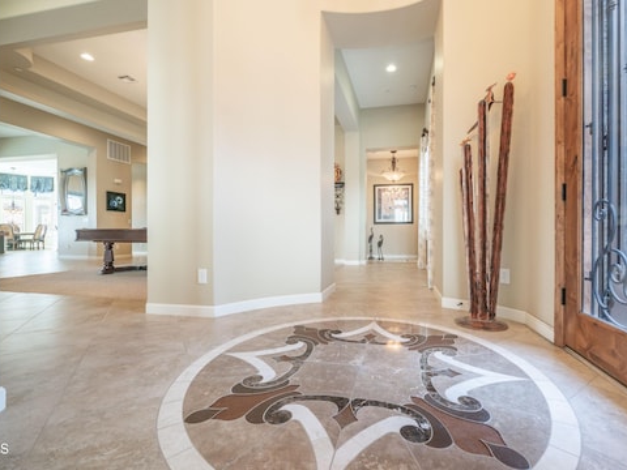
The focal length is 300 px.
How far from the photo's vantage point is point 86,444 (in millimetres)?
1116

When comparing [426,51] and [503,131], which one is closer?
[503,131]

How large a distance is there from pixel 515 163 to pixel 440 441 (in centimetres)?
222

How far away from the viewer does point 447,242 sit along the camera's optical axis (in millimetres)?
2748

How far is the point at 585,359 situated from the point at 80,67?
7.93m

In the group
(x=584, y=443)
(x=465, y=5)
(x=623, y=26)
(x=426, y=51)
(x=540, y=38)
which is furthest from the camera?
(x=426, y=51)

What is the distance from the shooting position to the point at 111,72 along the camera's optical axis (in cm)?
592

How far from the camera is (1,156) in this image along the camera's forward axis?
9.56 m

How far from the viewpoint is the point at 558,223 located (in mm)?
1724

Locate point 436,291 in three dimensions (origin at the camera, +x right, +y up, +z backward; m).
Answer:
(1.36, -0.62, -3.15)

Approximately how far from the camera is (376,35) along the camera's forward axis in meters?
3.48

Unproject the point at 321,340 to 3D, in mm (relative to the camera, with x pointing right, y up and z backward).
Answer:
(75, -707, -2043)

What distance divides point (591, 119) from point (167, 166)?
312 cm

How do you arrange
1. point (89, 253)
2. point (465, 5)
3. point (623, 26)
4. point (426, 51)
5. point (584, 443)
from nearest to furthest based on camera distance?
point (584, 443)
point (623, 26)
point (465, 5)
point (426, 51)
point (89, 253)

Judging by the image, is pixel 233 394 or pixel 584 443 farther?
pixel 233 394

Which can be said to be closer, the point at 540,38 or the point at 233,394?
the point at 233,394

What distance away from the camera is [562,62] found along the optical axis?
1.72 m

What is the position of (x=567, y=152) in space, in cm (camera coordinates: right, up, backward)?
(156, 51, -168)

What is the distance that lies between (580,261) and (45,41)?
6156mm

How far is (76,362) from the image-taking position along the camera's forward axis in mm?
1862

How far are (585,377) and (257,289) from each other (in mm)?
2472

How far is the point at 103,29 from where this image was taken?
12.4ft

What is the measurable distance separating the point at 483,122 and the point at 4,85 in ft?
24.3
